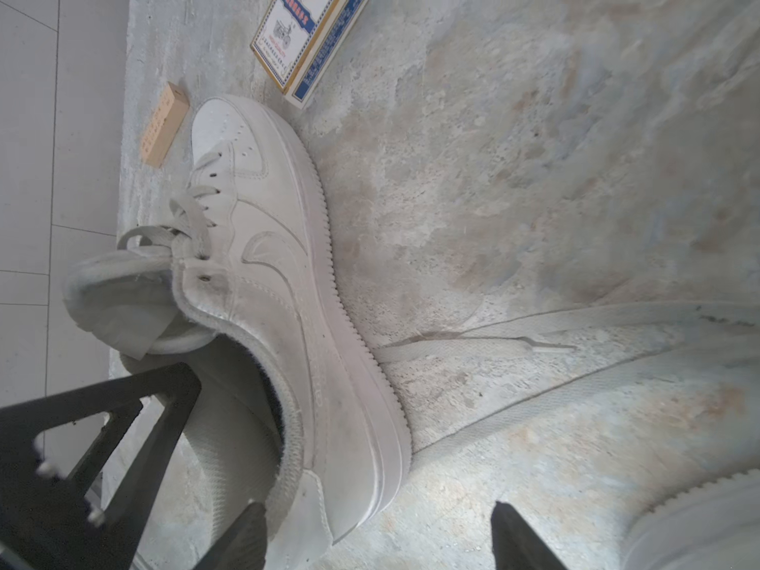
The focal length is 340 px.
tool tip to the small wooden block at (162, 123), in tool frame
Roughly is fine. Use a full sentence. My fingers reach the small wooden block at (162, 123) once I move 22 cm left, 10 cm up and 32 cm forward.
